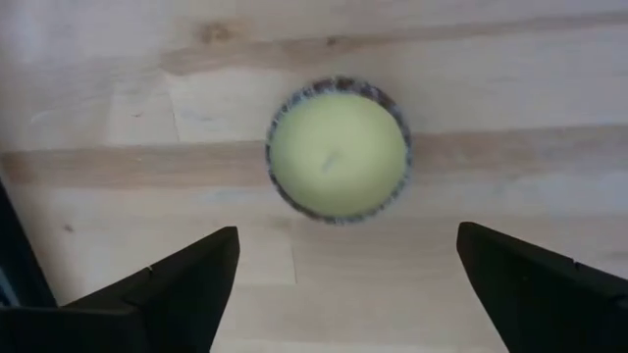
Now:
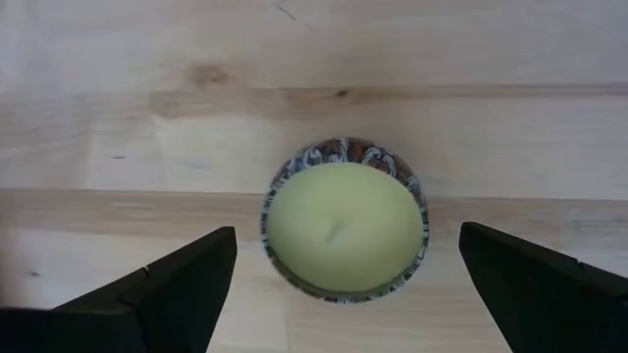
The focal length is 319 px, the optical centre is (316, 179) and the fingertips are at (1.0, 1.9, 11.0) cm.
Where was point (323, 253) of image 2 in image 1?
[320, 181]
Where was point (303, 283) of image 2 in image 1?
[304, 208]
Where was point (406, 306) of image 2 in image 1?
[394, 228]
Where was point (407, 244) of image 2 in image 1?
[391, 166]
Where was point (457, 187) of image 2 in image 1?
[438, 122]
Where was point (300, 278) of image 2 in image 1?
[301, 204]
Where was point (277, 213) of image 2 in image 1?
[278, 145]
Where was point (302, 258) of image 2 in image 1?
[302, 186]
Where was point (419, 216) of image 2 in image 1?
[402, 139]
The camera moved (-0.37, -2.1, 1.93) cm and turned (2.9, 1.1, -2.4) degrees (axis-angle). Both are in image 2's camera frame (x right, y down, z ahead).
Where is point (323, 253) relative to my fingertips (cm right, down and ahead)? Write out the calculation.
Match in image 1: (320, 181)
Lens distortion: small
With the camera's turn undone = (320, 181) rotated by (-2.9, -1.1, 2.4) degrees = (313, 197)
Parallax in y = 197 - 253 = -56 px
Pixels from centre = 197 - 179 = 18 px
Depth = (focal length * move down - pixels from centre * move ahead) / parallax = (319 * (-2.1) - 18 * 1.93) / (-56) = (-669.9 - 34.74) / (-56) = -704.64 / (-56) = 12.6 cm
Right of the camera = (x - centre x) * depth / focal length = (323 - 316) * 12.6 / 319 = 0.3 cm
Down from the camera = (y - centre y) * depth / focal length = (253 - 179) * 12.6 / 319 = 2.9 cm
Offset = (right, down, depth) - fingertips = (0.3, 2.9, 12.6) - (1.0, 1.9, 11.0) = (-0.7, 1.0, 1.6) cm
Would the fingertips close on that exact spot? maybe
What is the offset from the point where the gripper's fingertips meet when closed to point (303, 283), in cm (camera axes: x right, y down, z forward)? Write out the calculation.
Match in image 1: (304, 208)
Lens distortion: small
With the camera's turn undone = (304, 208) rotated by (-2.9, -1.1, 2.4) degrees = (296, 224)
Parallax in y = 224 - 283 = -59 px
Pixels from centre = 224 - 179 = 45 px
Depth = (focal length * move down - pixels from centre * move ahead) / parallax = (319 * (-2.1) - 45 * 1.93) / (-59) = (-669.9 - 86.85) / (-59) = -756.75 / (-59) = 12.8 cm
Right of the camera = (x - centre x) * depth / focal length = (303 - 316) * 12.8 / 319 = -0.5 cm
Down from the camera = (y - centre y) * depth / focal length = (283 - 179) * 12.8 / 319 = 4.2 cm
Offset = (right, down, depth) - fingertips = (-0.5, 4.2, 12.8) - (1.0, 1.9, 11.0) = (-1.5, 2.3, 1.8) cm
Would the fingertips close on that exact spot? no
